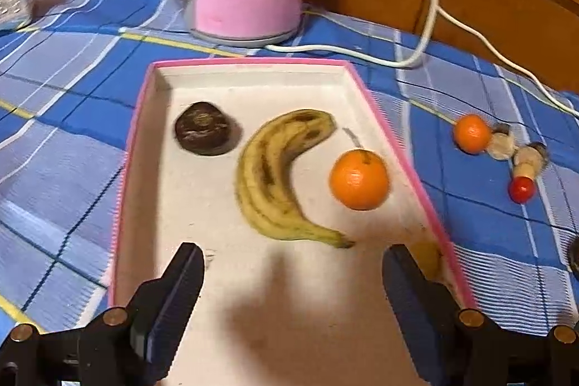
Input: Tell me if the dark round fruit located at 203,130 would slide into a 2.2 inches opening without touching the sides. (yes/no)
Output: Yes
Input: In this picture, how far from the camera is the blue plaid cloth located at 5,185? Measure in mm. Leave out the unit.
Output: 197
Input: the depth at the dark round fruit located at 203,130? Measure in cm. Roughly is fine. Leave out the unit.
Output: 24
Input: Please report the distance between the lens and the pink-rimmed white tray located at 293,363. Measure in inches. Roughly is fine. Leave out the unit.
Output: 6
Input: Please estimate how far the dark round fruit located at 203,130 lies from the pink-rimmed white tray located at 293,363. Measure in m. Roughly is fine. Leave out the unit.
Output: 0.16
